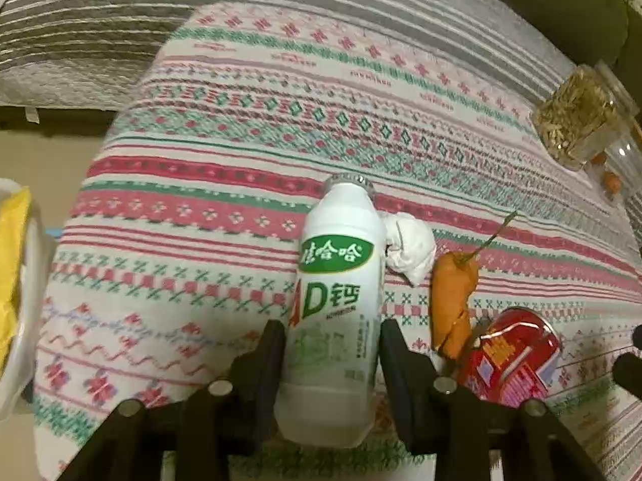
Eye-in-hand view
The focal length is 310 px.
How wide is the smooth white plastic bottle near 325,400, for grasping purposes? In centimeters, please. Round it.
Around 3 cm

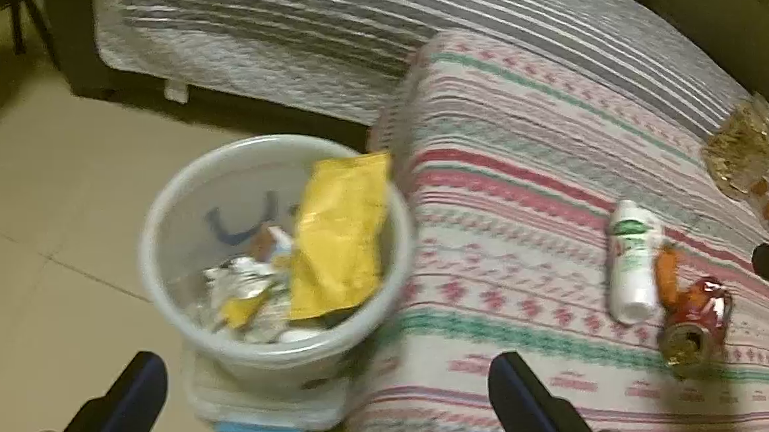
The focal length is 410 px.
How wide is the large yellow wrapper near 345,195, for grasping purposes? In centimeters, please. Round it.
Around 6 cm

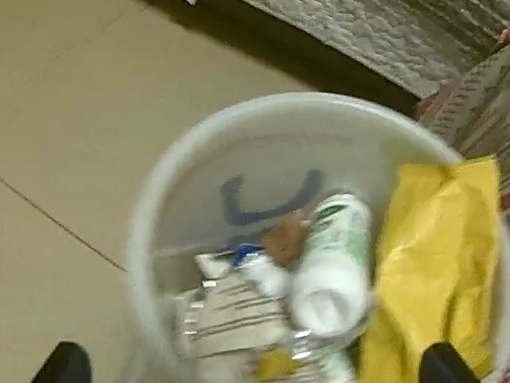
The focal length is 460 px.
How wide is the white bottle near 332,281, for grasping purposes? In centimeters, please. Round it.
Around 3 cm

